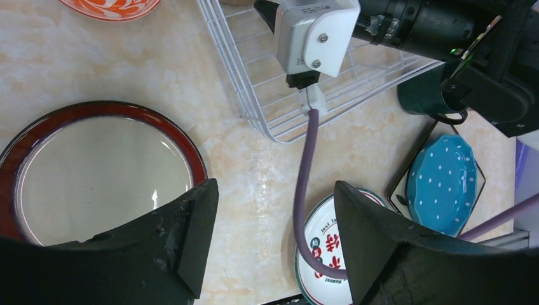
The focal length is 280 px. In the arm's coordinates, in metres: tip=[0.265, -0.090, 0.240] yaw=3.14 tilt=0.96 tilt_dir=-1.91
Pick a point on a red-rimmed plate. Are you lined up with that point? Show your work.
Red-rimmed plate: pixel (102, 172)
Going straight down, the gripper lands at: (203, 170)
Offset right in the image ~ -0.107 m
Offset up in the image ~ -0.001 m
Image right, in the arm's axes = (cos(yaw), sin(yaw)) = (cos(3.14), sin(3.14)) = (-1.000, 0.002)
Image up, in the arm's axes = (-sin(yaw), cos(yaw)) = (-0.002, -1.000)
Move = offset right * image right + offset up * image up = -0.107 * (-1.000, 0.002) + (-0.001) * (-0.002, -1.000) = (0.107, 0.001) m
New position = tip + move = (0.265, -0.090) + (0.107, 0.001) = (0.372, -0.089) m
Length of the move = sqrt(0.107**2 + 0.001**2) = 0.107 m
Lined up (within 0.02 m)? 0.107 >= 0.02, so no
